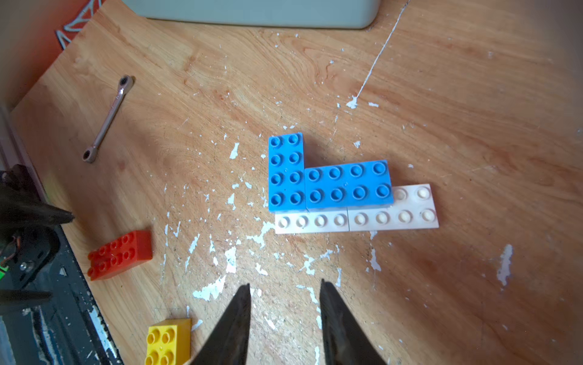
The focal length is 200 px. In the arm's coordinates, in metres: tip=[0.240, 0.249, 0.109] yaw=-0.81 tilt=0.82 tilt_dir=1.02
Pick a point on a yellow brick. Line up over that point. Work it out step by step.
Yellow brick: pixel (168, 333)
Going straight down, the gripper lands at: (316, 274)
Error right in the image ≈ -0.130 m
Error up in the image ≈ -0.048 m
Image right, in the arm's axes = (cos(yaw), sin(yaw)) = (cos(-0.81), sin(-0.81)) = (0.689, -0.724)
Image up, in the arm's axes = (-sin(yaw), cos(yaw)) = (0.724, 0.689)
Move = error right × image right + error up × image up = -0.130 × (0.689, -0.724) + (-0.048) × (0.724, 0.689) = (-0.124, 0.061) m
Target = tip + move = (0.240, 0.249) + (-0.124, 0.061) = (0.116, 0.310) m
Distance to move = √((-0.124)² + 0.061²) = 0.138 m
Already lined up (within 0.02 m)? 0.138 ≥ 0.02, so no
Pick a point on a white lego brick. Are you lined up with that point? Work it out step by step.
White lego brick: pixel (410, 213)
Going straight down, the gripper lands at: (316, 274)
Error right in the image ≈ 0.080 m
Error up in the image ≈ 0.046 m
Image right, in the arm's axes = (cos(yaw), sin(yaw)) = (cos(-0.81), sin(-0.81)) = (0.689, -0.724)
Image up, in the arm's axes = (-sin(yaw), cos(yaw)) = (0.724, 0.689)
Move = error right × image right + error up × image up = 0.080 × (0.689, -0.724) + 0.046 × (0.724, 0.689) = (0.088, -0.026) m
Target = tip + move = (0.240, 0.249) + (0.088, -0.026) = (0.328, 0.223) m
Distance to move = √(0.088² + (-0.026)²) = 0.092 m
Lined up (within 0.02 m)? 0.092 ≥ 0.02, so no
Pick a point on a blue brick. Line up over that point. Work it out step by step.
Blue brick: pixel (351, 184)
Going straight down, the gripper lands at: (316, 274)
Error right in the image ≈ 0.035 m
Error up in the image ≈ 0.065 m
Image right, in the arm's axes = (cos(yaw), sin(yaw)) = (cos(-0.81), sin(-0.81)) = (0.689, -0.724)
Image up, in the arm's axes = (-sin(yaw), cos(yaw)) = (0.724, 0.689)
Move = error right × image right + error up × image up = 0.035 × (0.689, -0.724) + 0.065 × (0.724, 0.689) = (0.071, 0.019) m
Target = tip + move = (0.240, 0.249) + (0.071, 0.019) = (0.311, 0.268) m
Distance to move = √(0.071² + 0.019²) = 0.073 m
Already lined up (within 0.02 m)? 0.073 ≥ 0.02, so no
